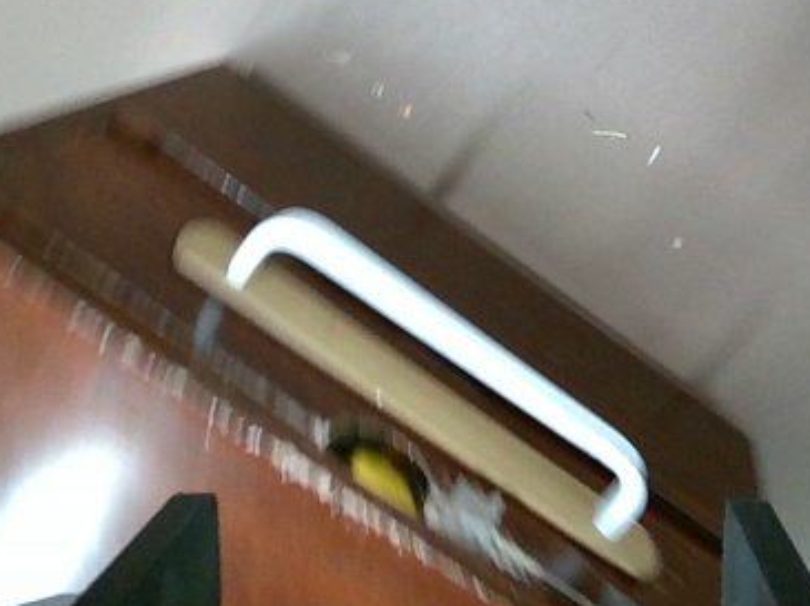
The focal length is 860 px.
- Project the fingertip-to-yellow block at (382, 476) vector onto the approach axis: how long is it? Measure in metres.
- About 0.099 m
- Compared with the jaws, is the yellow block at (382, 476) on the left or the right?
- Left
